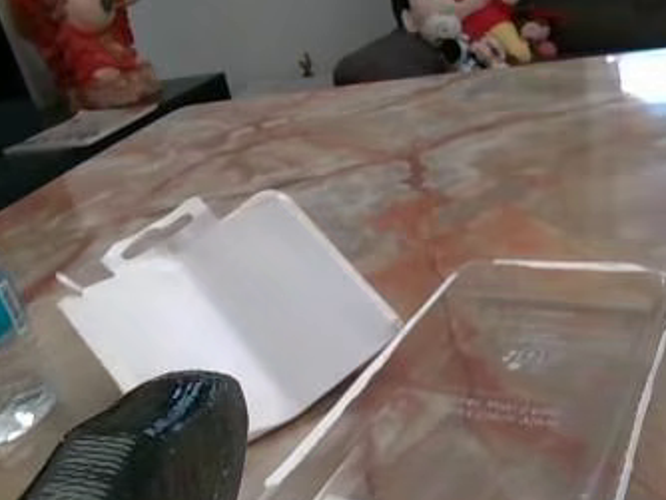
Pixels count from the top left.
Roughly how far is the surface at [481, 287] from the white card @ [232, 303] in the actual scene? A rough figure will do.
about 116 millimeters
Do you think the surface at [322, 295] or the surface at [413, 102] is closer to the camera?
the surface at [322, 295]
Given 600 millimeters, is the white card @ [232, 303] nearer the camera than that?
yes
